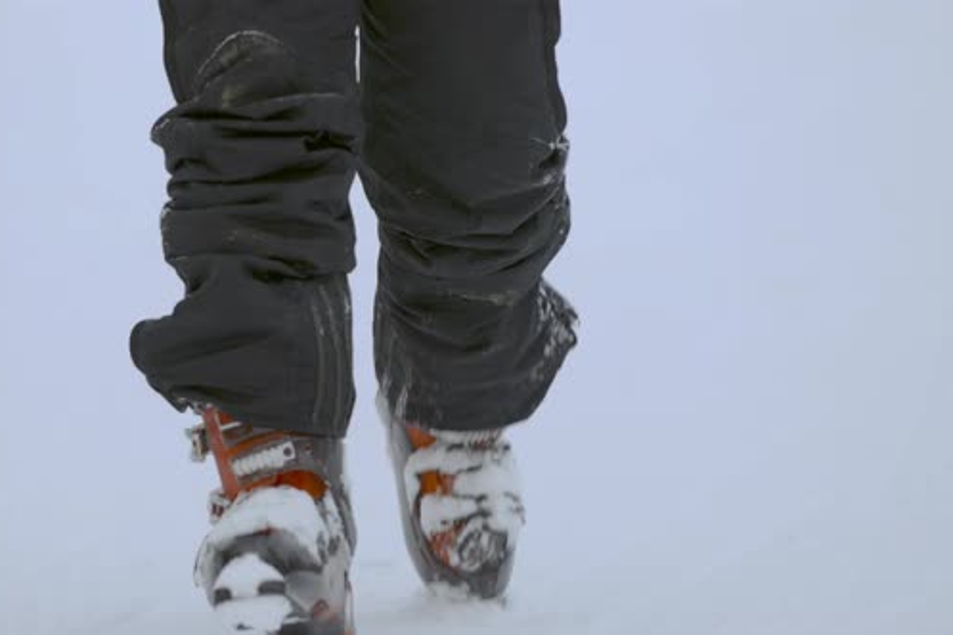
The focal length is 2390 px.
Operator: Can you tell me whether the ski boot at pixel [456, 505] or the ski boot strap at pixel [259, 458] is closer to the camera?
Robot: The ski boot strap, by the look of it.
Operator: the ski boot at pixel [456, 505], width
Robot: Around 0.11 m, I'd say.
